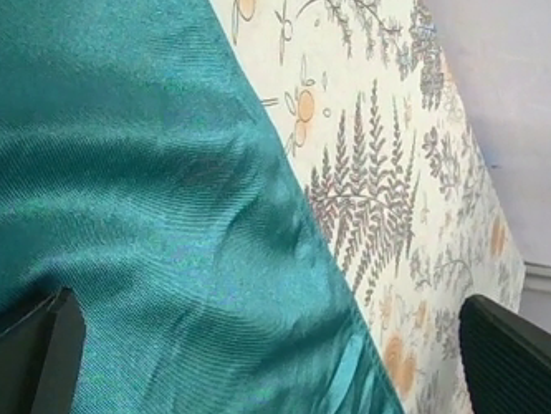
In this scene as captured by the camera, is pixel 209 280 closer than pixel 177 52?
No

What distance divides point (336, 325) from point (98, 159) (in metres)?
0.169

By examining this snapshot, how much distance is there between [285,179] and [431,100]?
184 mm

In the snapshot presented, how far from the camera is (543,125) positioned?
483 millimetres

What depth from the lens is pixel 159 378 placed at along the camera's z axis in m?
0.190

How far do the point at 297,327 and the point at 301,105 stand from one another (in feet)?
0.270

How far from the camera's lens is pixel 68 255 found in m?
0.153

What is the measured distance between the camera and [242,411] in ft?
0.772

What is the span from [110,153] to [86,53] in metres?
0.023

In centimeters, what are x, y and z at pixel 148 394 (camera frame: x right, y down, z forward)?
(-3.3, 4.9, 18.6)

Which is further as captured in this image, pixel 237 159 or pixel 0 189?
pixel 237 159

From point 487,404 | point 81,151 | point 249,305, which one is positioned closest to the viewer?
point 487,404

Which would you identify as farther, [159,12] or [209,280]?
[209,280]

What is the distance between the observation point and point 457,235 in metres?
0.499

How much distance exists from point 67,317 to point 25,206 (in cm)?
2.3

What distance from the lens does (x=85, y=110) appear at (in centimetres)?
15.2

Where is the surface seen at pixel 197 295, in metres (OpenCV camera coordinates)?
(-0.022, 0.025, 0.202)

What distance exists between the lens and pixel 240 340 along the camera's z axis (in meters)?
0.229

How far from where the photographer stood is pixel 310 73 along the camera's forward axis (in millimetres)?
252

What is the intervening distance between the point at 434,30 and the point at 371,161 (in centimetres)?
10.8

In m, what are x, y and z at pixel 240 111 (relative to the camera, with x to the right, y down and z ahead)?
(-0.010, -0.028, 0.210)

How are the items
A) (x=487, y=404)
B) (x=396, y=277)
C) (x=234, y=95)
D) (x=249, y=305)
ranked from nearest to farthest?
1. (x=487, y=404)
2. (x=234, y=95)
3. (x=249, y=305)
4. (x=396, y=277)

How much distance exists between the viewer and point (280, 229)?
24.3 cm
